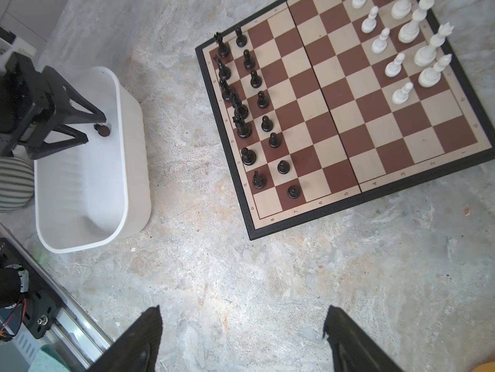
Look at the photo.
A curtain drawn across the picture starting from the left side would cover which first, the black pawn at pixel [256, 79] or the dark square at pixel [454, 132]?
the black pawn
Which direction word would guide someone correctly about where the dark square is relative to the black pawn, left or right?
right
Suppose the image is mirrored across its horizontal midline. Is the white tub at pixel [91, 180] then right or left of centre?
left
